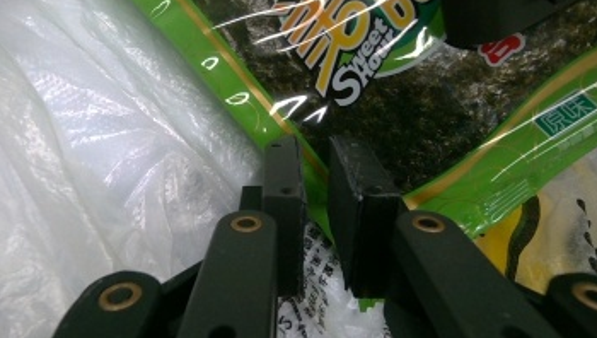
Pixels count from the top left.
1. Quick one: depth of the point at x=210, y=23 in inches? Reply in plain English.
The point at x=210, y=23 sits about 3.6 inches away.
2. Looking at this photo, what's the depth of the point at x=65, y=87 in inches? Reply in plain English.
Looks like 3.7 inches.
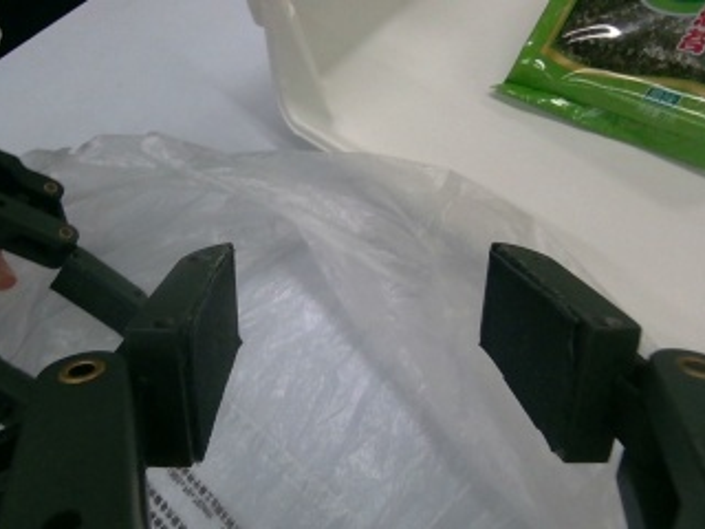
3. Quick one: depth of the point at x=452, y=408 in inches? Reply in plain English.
The point at x=452, y=408 sits about 7.2 inches away.
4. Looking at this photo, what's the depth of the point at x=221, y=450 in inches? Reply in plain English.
Looks like 7.6 inches.
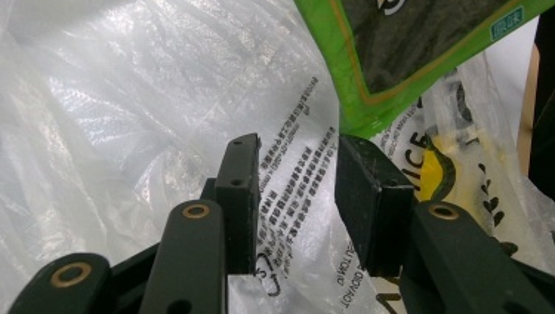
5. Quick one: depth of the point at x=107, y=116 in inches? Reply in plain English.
The point at x=107, y=116 sits about 4.5 inches away.
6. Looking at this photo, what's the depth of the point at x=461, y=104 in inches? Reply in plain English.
Looks like 8.4 inches.
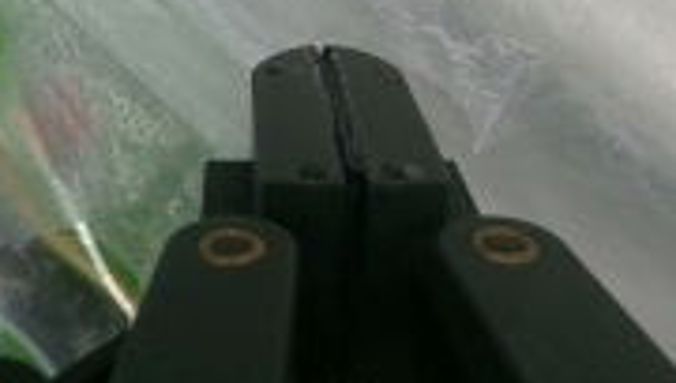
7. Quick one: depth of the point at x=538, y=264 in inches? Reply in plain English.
The point at x=538, y=264 sits about 2.9 inches away.
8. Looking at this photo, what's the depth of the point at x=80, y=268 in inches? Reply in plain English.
Looks like 4.1 inches.
